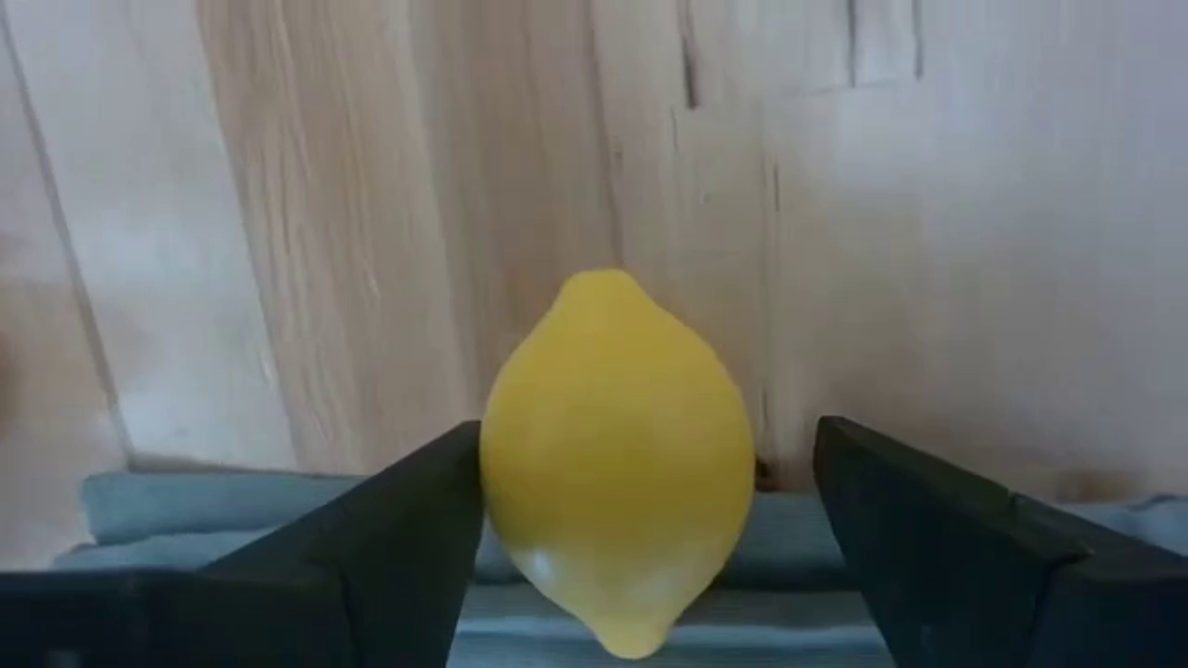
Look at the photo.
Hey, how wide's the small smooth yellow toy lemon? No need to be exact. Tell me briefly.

Roughly 5 cm.

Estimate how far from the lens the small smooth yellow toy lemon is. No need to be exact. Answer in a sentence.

The small smooth yellow toy lemon sits about 9 cm away.

